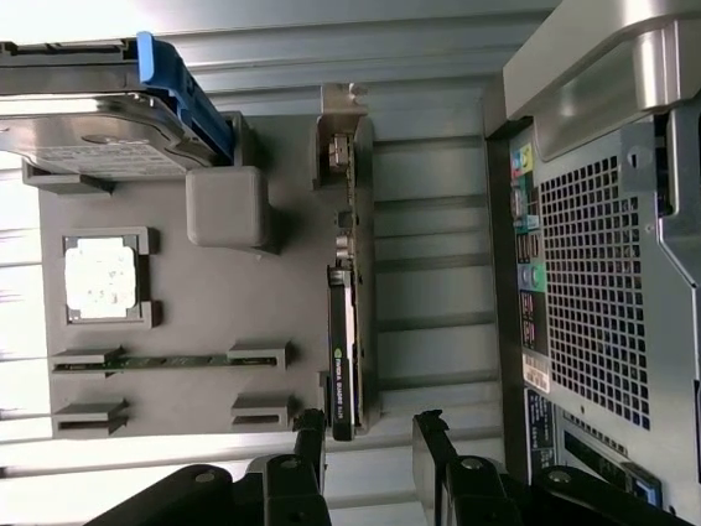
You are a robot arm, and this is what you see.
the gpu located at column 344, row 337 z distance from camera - 24.6cm
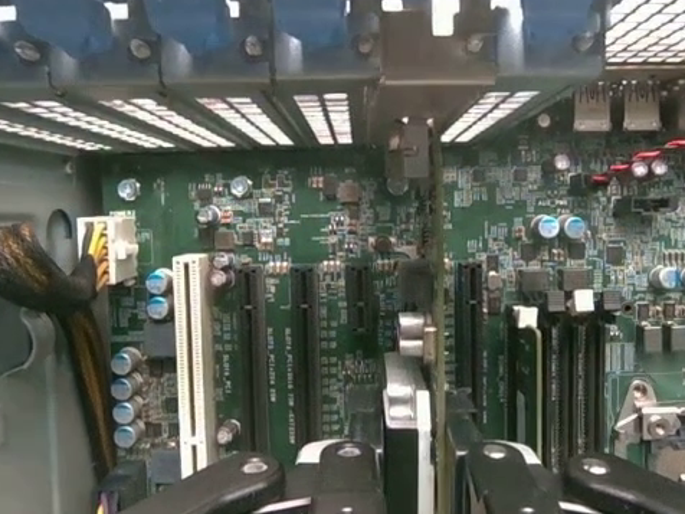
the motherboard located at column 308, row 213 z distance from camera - 21.4cm
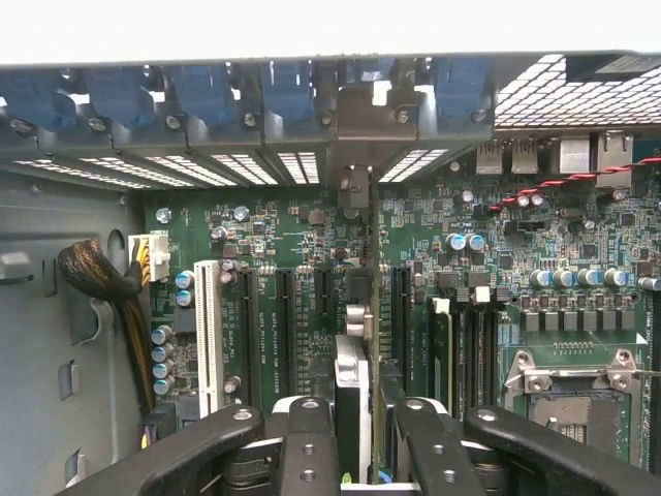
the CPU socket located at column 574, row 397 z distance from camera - 22.1cm
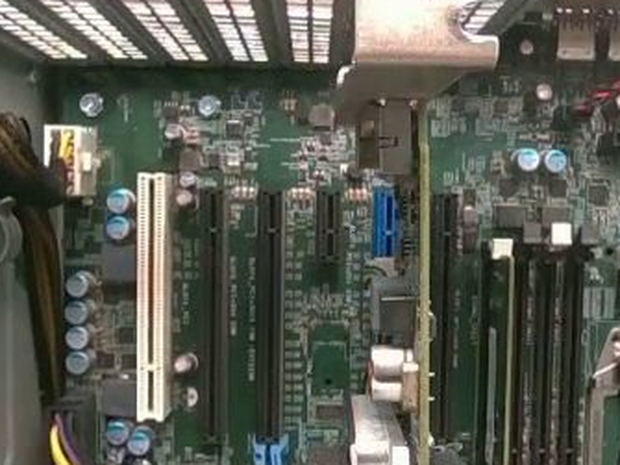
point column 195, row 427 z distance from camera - 26.5cm
